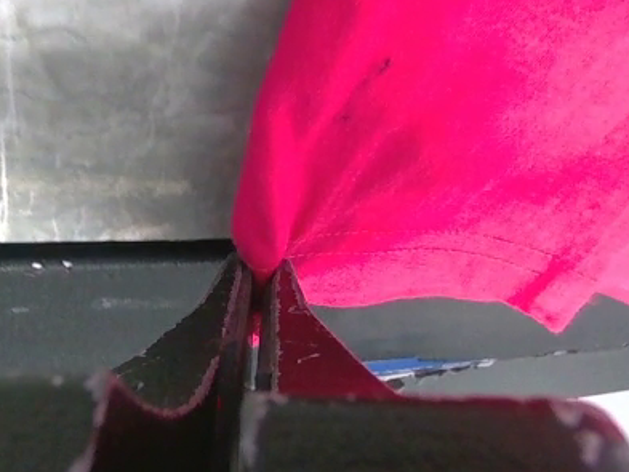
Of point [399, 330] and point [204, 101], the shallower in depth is point [204, 101].
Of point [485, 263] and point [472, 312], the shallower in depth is point [485, 263].
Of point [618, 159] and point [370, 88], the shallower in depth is point [370, 88].
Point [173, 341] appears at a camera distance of nine centimetres.
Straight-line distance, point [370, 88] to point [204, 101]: three centimetres.
